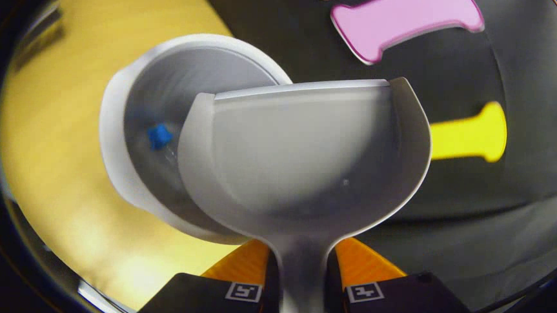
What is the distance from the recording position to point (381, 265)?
0.085 meters

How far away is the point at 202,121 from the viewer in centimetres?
17.3

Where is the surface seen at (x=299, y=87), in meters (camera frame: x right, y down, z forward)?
(0.017, -0.067, 0.166)

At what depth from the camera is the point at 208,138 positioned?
0.177 m

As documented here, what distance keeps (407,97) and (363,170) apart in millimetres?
81

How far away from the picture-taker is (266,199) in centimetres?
16.6

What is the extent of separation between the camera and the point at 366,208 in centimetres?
13.9

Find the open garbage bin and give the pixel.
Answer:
(144, 98)

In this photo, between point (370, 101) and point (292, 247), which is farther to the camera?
point (370, 101)

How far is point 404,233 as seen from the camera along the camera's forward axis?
0.546 m

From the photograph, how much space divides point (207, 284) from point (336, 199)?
119mm

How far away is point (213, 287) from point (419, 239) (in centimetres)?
69.5

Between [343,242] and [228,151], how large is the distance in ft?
0.404

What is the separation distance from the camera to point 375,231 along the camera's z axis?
610mm

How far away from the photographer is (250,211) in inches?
6.48

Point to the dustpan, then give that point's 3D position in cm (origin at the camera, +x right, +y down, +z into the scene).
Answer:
(306,155), at (2.2, 0.0, 16.5)

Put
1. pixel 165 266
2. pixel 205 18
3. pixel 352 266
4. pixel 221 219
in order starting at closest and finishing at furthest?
pixel 352 266, pixel 221 219, pixel 165 266, pixel 205 18

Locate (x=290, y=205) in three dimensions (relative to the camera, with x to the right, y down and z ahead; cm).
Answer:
(0.9, 4.5, 16.2)

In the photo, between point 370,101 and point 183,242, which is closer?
point 370,101
